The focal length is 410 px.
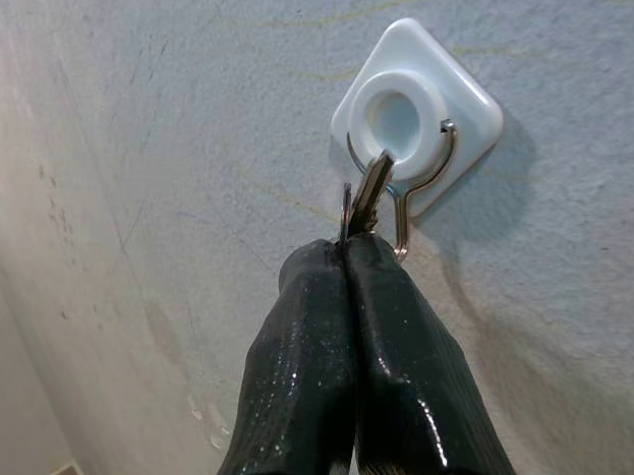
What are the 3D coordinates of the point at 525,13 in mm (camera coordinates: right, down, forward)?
(46, -50, 90)

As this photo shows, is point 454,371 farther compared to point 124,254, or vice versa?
point 124,254

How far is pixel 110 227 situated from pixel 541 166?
334mm

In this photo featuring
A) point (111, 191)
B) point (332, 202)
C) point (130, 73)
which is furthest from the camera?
point (111, 191)

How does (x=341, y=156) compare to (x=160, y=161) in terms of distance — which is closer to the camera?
(x=341, y=156)

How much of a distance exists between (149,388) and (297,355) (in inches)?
16.36

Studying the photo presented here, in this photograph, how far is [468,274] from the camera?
12.0cm

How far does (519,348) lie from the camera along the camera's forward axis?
0.386ft

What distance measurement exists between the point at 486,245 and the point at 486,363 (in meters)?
0.039

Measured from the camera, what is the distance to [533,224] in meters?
0.104

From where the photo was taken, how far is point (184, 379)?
1.072ft

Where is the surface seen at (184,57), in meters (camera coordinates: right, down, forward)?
(-0.059, -0.081, 0.184)

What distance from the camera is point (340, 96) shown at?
0.432 feet

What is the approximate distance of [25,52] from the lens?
35.3cm

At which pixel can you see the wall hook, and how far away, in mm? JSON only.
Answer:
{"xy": [412, 188], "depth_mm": 119}

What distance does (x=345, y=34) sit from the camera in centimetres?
12.3

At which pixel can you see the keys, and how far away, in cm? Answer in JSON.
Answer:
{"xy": [368, 202], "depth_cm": 12.0}

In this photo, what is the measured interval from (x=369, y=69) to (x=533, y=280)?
7.3 centimetres

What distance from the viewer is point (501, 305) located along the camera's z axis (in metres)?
0.117
